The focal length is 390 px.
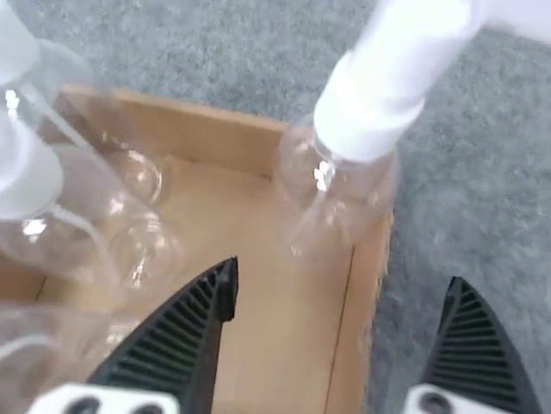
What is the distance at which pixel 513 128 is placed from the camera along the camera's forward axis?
30.4cm

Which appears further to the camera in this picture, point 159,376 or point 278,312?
point 278,312

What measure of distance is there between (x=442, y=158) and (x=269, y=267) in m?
0.156

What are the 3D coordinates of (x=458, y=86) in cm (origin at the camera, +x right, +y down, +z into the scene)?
(14.4, -9.9, 32.0)

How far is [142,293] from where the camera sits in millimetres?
242

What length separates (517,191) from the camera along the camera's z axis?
28.3 cm

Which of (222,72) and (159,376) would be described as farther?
(222,72)

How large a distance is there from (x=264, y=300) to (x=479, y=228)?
15.7cm

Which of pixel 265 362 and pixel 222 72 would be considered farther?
pixel 222 72

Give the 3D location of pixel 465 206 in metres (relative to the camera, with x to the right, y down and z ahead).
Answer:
(0.130, -0.001, 0.277)

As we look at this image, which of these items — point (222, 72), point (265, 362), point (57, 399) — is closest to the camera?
point (57, 399)

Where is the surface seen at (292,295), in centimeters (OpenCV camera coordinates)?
(0.6, 5.5, 24.3)

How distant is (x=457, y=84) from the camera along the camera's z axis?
32.1cm

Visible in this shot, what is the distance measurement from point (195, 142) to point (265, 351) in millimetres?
139

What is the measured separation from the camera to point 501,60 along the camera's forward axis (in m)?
0.325

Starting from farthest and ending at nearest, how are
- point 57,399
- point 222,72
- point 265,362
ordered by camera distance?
point 222,72 > point 265,362 > point 57,399

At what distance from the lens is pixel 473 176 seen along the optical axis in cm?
28.7

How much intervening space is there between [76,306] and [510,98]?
0.352m

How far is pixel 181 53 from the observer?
0.329 metres

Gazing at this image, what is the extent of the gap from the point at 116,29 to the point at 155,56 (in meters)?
0.047

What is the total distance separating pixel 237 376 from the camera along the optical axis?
0.746ft

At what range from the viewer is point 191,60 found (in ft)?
1.070

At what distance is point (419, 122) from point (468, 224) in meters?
0.087
